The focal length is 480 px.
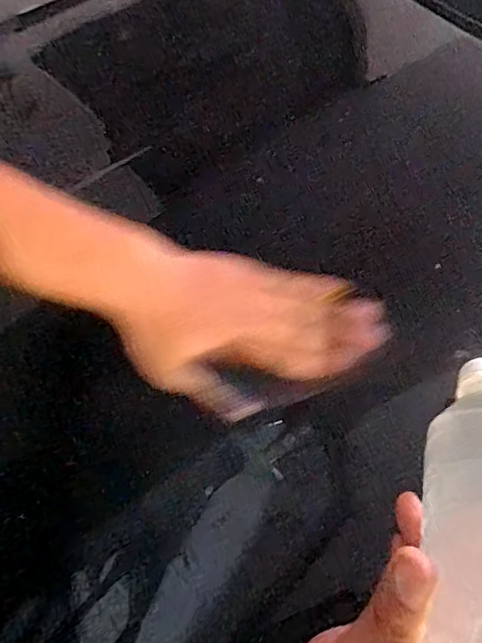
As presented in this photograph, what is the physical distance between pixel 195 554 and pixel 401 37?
2.185ft

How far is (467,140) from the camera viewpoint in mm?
433

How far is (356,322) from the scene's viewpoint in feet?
1.11

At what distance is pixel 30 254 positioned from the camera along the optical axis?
335 millimetres

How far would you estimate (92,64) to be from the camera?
706mm

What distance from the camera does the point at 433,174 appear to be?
459 millimetres

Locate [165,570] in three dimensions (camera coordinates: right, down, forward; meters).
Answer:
(-0.036, 0.140, 0.324)

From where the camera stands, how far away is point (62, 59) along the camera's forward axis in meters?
0.71

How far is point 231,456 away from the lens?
33.7 centimetres

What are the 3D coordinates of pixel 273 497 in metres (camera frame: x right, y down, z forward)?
(0.026, 0.105, 0.323)

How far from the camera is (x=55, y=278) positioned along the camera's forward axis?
0.34 metres

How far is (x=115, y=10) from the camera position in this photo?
2.170ft

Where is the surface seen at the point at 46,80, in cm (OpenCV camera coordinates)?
(-26.2, -35.1, 72.9)

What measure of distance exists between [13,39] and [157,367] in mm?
602

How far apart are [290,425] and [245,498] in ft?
0.16
